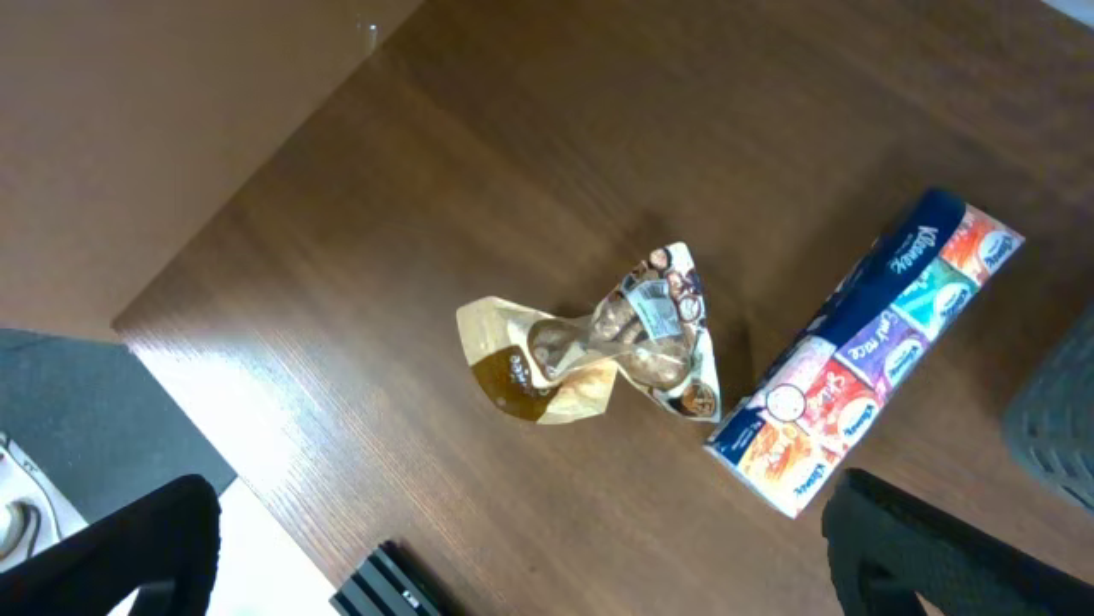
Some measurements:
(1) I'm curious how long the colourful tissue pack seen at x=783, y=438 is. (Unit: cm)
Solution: 26.3cm
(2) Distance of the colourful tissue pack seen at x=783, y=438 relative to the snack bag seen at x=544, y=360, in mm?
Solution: 183mm
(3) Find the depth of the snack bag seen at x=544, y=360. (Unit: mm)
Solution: 437mm
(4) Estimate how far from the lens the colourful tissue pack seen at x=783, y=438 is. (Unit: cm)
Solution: 39.3cm
